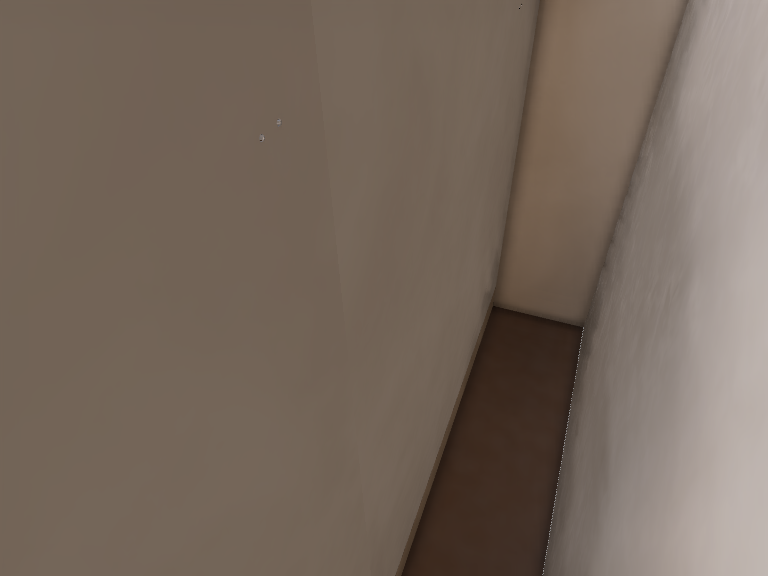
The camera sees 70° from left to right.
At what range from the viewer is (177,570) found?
317 mm

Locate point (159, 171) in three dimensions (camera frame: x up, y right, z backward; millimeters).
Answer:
(48, -93, -230)

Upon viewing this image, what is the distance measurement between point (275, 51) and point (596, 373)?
1026 mm

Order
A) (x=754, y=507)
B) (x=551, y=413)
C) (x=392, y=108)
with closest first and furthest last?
(x=754, y=507)
(x=392, y=108)
(x=551, y=413)

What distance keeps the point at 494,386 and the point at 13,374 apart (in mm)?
1508

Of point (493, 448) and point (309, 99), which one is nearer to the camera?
point (309, 99)

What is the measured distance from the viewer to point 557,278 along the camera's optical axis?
1.678 m

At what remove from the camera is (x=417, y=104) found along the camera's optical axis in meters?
0.545

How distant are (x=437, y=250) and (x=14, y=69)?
65.8 centimetres

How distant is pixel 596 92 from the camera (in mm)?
1292

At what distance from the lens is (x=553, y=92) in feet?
4.354

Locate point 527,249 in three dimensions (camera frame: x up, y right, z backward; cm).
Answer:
(11.5, 42.9, -164.9)

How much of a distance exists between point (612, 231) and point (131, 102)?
1489 millimetres

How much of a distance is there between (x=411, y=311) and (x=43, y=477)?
54.6cm

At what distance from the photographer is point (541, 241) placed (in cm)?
161.3

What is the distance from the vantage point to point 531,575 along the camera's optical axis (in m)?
1.223

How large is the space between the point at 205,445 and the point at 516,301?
1.576m

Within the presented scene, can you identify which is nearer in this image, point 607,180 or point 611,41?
point 611,41

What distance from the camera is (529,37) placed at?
119.1 cm

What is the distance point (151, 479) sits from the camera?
0.274 meters

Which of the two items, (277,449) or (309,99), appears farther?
(277,449)

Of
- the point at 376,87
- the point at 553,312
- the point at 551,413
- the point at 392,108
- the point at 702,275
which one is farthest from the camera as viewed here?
the point at 553,312

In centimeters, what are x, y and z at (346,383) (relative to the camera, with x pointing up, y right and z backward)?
(-9.3, -3.6, -53.5)
